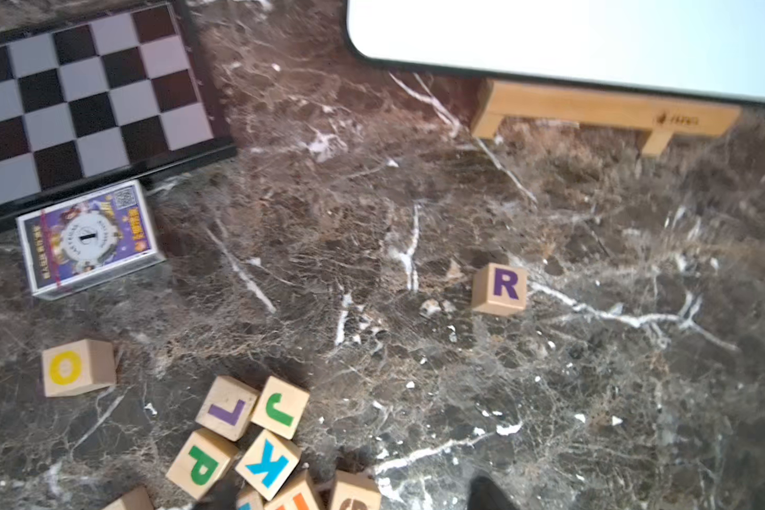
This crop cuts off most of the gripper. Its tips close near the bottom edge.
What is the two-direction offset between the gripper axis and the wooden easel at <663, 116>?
24.2cm right and 8.1cm up
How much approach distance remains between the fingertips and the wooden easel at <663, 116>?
23.4cm
